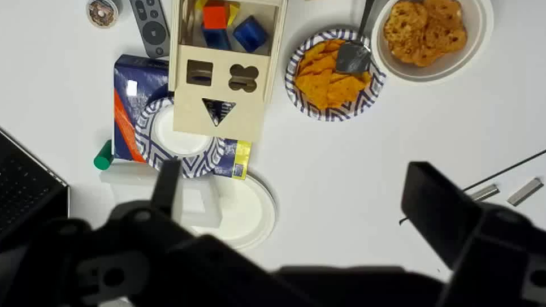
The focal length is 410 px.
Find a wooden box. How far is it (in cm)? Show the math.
Location: (206, 77)
Opposite edges: (170, 49), (278, 61)
Apparent size = sqrt((278 - 170)^2 + (61 - 49)^2) = 109 px
Physical size: about 14.1 cm
Depth = focal length * physical size / apparent size = 410 * 14.1 / 109 = 53.0 cm
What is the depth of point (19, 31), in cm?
71.8
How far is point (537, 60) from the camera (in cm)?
62.0
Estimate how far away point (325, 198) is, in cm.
79.8
